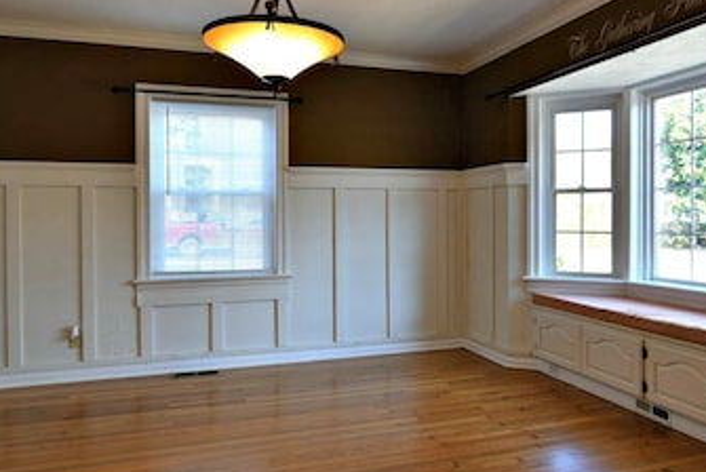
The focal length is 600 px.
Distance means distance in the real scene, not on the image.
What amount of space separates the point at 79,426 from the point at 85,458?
1.75 ft

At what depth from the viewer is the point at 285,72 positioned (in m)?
2.80

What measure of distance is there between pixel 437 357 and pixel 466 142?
6.40 ft

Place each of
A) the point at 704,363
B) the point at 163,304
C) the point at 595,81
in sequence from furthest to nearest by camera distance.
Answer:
the point at 163,304, the point at 595,81, the point at 704,363

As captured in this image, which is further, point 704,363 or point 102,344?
point 102,344

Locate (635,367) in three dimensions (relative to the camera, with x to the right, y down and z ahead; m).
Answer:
(1.74, 0.81, 3.56)

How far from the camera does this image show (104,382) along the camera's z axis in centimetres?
465

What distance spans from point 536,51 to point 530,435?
107 inches

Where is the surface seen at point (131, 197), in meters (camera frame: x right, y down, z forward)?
(-1.68, -0.30, 4.76)

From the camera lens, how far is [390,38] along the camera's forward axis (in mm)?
4760

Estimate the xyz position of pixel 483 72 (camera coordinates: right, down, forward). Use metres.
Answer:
(1.16, -1.43, 5.14)

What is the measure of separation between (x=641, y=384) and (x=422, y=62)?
3.29m

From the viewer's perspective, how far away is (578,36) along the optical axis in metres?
3.87

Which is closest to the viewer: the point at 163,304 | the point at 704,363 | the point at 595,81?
the point at 704,363

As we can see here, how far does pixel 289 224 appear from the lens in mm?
5074

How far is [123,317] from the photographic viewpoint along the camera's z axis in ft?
15.7

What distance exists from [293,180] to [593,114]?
245 centimetres

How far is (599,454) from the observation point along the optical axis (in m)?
3.02

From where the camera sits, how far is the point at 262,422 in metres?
3.68

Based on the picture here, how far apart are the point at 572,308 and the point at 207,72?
334 cm

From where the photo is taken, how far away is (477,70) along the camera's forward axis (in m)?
5.25

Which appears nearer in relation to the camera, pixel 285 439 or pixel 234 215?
pixel 285 439

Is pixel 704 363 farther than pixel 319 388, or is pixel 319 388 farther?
pixel 319 388
